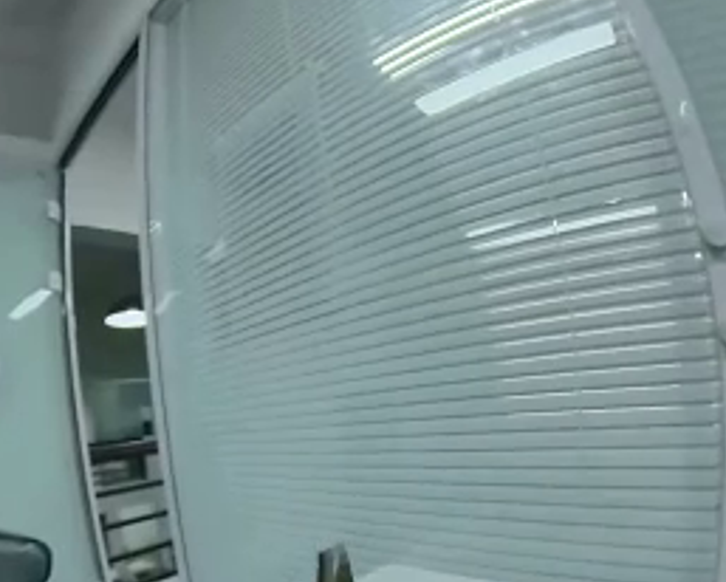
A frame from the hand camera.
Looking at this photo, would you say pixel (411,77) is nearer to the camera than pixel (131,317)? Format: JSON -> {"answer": true}
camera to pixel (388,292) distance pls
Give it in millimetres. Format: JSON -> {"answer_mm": 647}
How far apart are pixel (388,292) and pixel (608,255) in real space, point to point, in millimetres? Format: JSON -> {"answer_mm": 296}
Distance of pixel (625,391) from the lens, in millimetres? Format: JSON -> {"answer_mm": 438}
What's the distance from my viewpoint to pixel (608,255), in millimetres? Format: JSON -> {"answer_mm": 480}
